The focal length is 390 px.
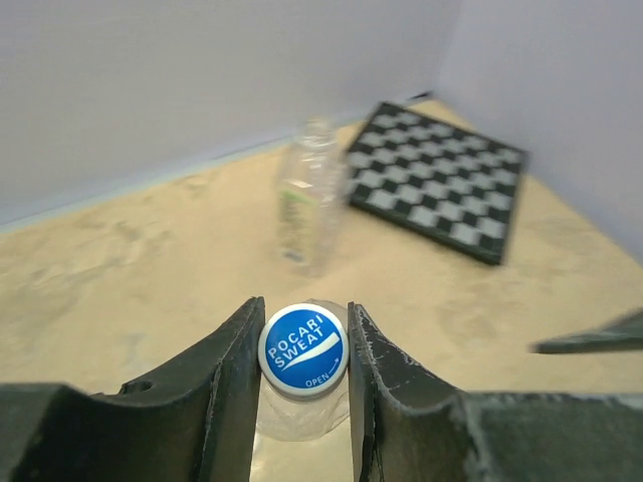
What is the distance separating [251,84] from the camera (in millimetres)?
651

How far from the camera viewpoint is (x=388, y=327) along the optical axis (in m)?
0.533

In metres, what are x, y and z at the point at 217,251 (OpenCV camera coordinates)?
(-0.162, 0.011, 0.575)

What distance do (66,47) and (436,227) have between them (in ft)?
1.832

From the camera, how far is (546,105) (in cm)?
71.7

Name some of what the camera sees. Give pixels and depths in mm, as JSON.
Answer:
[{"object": "blue cap", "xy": [303, 349], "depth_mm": 119}]

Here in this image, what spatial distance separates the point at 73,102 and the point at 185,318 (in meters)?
0.326

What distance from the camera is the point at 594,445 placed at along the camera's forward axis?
3.1 centimetres

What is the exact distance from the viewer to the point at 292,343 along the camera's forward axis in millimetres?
119

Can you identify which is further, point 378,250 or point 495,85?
point 495,85

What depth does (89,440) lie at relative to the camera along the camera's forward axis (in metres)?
0.041

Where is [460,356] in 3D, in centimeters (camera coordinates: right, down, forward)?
(17.7, 15.0, 51.9)

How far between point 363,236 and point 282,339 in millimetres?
512

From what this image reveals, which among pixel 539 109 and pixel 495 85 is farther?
pixel 495 85

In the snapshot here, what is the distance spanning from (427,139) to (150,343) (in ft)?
1.976

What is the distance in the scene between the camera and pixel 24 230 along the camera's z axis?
558 mm

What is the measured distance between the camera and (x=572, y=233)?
0.687m
